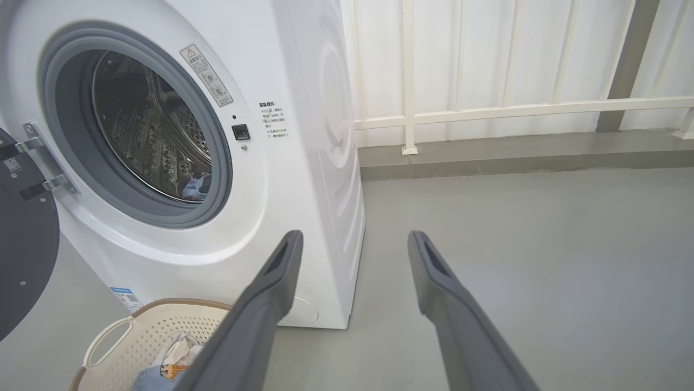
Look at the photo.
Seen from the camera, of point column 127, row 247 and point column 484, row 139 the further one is point column 484, row 139.
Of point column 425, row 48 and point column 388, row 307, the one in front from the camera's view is point column 388, row 307.
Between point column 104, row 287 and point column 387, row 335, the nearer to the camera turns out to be point column 387, row 335.
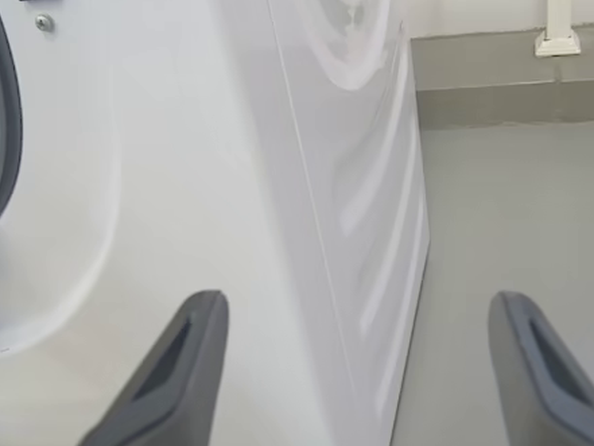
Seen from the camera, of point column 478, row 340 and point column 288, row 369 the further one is point column 478, row 340.
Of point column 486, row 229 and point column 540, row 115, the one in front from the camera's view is point column 486, row 229.
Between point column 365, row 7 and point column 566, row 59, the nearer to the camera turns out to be point column 365, row 7.
